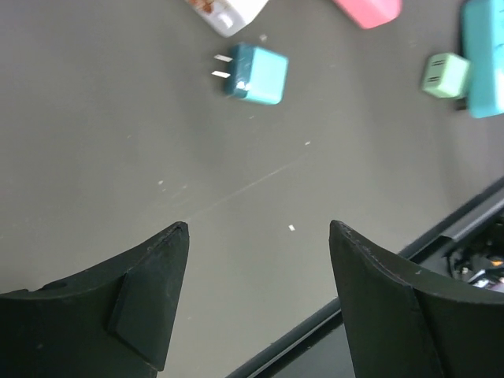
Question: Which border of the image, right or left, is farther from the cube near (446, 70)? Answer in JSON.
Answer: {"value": "left"}

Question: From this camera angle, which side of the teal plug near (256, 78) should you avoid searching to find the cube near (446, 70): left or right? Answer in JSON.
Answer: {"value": "left"}

